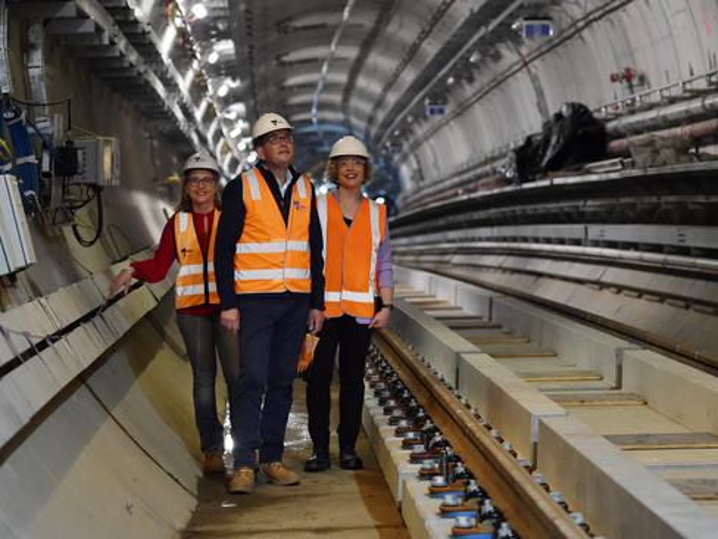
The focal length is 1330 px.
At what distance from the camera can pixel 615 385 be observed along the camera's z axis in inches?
368

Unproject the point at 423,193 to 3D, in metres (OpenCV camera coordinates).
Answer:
(2.05, -2.43, 42.44)

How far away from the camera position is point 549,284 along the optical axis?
18.8 metres

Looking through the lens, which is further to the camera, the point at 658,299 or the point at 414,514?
the point at 658,299

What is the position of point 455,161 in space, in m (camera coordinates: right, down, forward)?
(2.72, -3.05, 37.36)

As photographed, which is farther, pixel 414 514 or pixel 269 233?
pixel 269 233

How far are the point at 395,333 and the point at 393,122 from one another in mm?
27021

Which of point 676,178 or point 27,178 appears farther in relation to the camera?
point 676,178

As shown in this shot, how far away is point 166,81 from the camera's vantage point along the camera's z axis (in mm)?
17676

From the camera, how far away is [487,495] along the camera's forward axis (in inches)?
236

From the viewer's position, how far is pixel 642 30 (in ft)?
56.6

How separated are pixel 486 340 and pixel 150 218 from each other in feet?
21.1

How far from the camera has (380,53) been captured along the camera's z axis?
31652 millimetres

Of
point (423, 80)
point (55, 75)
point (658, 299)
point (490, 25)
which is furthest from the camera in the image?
point (423, 80)

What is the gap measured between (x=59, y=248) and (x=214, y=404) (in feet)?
7.58

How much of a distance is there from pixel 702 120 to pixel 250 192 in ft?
30.0

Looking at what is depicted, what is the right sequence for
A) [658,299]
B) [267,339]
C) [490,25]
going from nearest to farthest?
1. [267,339]
2. [658,299]
3. [490,25]

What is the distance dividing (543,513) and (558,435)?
117 cm

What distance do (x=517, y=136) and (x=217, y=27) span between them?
728cm

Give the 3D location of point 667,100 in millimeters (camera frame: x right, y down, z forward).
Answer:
(3790, -2071, 16228)

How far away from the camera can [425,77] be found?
95.5ft

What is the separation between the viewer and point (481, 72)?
27.9 m

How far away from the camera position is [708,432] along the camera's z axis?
731 centimetres
